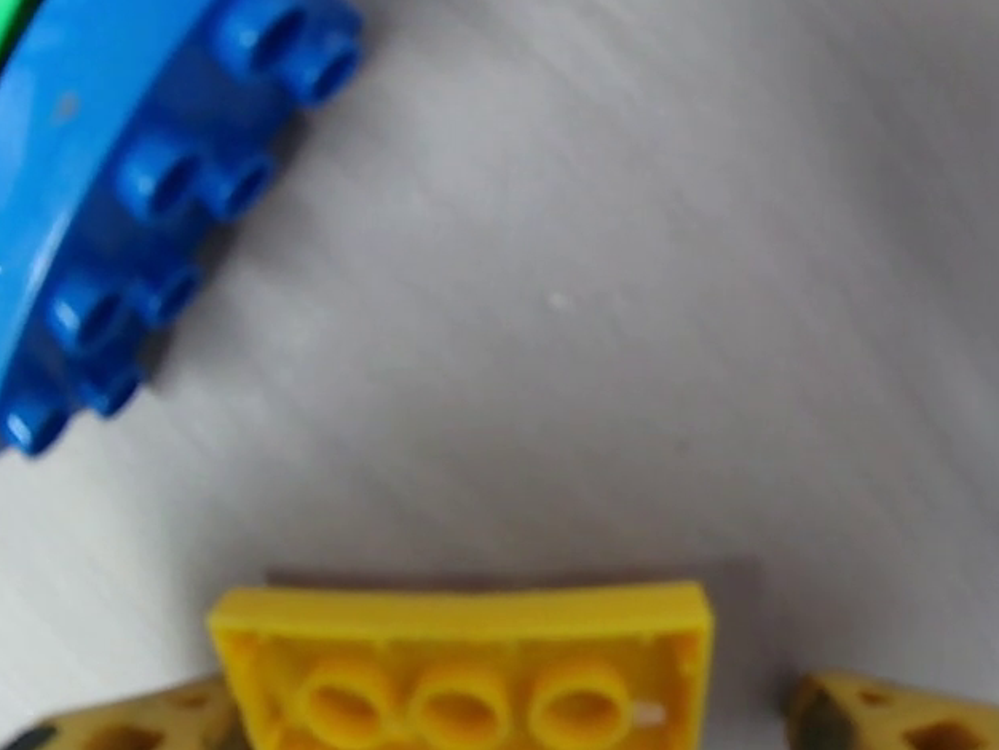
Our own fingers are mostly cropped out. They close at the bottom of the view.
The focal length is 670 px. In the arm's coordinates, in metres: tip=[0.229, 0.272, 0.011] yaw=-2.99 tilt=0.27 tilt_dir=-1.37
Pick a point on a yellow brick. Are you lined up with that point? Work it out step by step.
Yellow brick: at (461, 691)
Going straight down, the gripper lands at: (555, 718)
Error right in the image ≈ -0.013 m
Error up in the image ≈ 0.010 m
Image right, in the arm's axes = (cos(yaw), sin(yaw)) = (cos(-2.99), sin(-2.99)) = (-0.989, -0.151)
Image up, in the arm's axes = (-sin(yaw), cos(yaw)) = (0.151, -0.989)
Move = error right · image right + error up · image up = -0.013 · (-0.989, -0.151) + 0.010 · (0.151, -0.989) = (0.014, -0.008) m
Target = tip + move = (0.229, 0.272) + (0.014, -0.008) = (0.243, 0.264) m
Length of the move = √(0.014² + (-0.008)²) = 0.016 m
Lined up (within 0.02 m)? 0.016 < 0.02, so yes
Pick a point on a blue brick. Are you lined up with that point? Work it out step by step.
Blue brick: at (130, 235)
Going straight down, the gripper lands at: (555, 718)
Error right in the image ≈ -0.042 m
Error up in the image ≈ 0.070 m
Image right, in the arm's axes = (cos(yaw), sin(yaw)) = (cos(-2.99), sin(-2.99)) = (-0.989, -0.151)
Image up, in the arm's axes = (-sin(yaw), cos(yaw)) = (0.151, -0.989)
Move = error right · image right + error up · image up = -0.042 · (-0.989, -0.151) + 0.070 · (0.151, -0.989) = (0.052, -0.063) m
Target = tip + move = (0.229, 0.272) + (0.052, -0.063) = (0.281, 0.209) m
Length of the move = √(0.052² + (-0.063)²) = 0.082 m
Lined up (within 0.02 m)? 0.082 ≥ 0.02, so no
